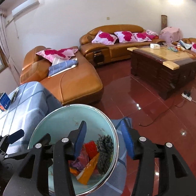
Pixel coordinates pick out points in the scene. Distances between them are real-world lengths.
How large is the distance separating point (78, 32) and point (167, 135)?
270.8cm

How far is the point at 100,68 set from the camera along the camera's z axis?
1.791 m

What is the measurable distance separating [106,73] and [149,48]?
2.792 feet

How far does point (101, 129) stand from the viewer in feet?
0.836

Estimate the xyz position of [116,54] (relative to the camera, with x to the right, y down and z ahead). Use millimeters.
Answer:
(353, -864, 1678)

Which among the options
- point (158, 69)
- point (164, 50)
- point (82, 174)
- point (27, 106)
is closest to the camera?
point (82, 174)

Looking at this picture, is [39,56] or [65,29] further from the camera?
[65,29]

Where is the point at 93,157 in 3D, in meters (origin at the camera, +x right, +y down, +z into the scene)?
(-0.015, 0.183, 0.245)

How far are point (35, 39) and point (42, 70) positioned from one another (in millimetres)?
1619

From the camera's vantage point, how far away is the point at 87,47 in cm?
163.3

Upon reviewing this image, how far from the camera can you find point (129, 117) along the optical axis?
0.870 meters

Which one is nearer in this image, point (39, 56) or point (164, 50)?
point (164, 50)

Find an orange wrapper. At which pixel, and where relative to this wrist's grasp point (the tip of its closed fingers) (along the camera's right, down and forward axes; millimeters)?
(87,172), offset (-42, 179, 81)

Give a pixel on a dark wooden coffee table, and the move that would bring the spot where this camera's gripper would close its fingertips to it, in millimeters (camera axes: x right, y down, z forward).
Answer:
(162, 63), offset (622, -380, 576)

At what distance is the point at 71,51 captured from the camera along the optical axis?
1.605 metres

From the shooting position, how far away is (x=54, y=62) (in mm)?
1170

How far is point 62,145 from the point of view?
0.228ft

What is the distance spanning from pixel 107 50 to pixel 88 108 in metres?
1.672

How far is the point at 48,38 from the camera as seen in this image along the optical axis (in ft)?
5.923
